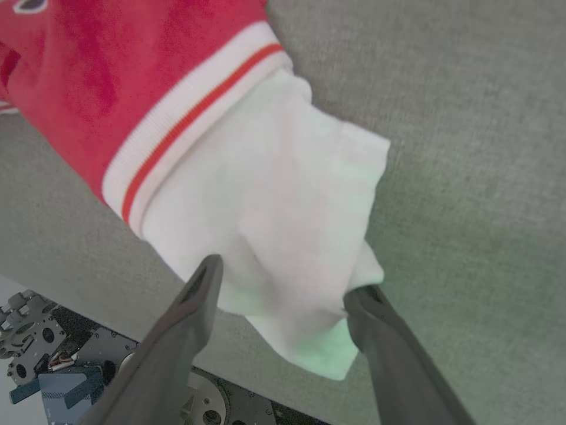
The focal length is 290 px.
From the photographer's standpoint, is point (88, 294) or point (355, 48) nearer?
point (355, 48)

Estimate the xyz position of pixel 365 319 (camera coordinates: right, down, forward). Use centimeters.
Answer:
(2.3, 3.0, 8.2)

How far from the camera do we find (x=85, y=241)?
0.508 ft

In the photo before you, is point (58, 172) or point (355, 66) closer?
point (355, 66)

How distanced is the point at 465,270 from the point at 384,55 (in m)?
0.084

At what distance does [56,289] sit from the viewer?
0.174 m

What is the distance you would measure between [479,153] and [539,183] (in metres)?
0.022

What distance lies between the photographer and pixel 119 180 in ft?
0.354

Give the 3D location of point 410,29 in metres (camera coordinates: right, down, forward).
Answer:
(0.044, -0.064, 0.102)

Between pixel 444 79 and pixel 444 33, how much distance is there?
1.5cm

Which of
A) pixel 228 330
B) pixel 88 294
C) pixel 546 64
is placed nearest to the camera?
pixel 546 64

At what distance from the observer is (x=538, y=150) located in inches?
3.93

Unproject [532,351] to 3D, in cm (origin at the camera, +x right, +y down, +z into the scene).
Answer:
(9.4, 5.2, 11.0)

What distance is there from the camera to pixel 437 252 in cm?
11.2

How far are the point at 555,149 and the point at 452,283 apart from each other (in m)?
0.057

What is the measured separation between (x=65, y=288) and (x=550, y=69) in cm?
25.2

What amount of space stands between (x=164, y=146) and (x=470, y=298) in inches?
4.98

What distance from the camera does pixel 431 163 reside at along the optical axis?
0.352ft

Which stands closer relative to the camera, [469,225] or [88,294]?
[469,225]

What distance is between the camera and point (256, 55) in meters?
0.097

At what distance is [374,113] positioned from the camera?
0.108 meters

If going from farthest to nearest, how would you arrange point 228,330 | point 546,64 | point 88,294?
point 88,294 > point 228,330 > point 546,64

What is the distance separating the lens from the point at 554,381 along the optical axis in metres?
0.110
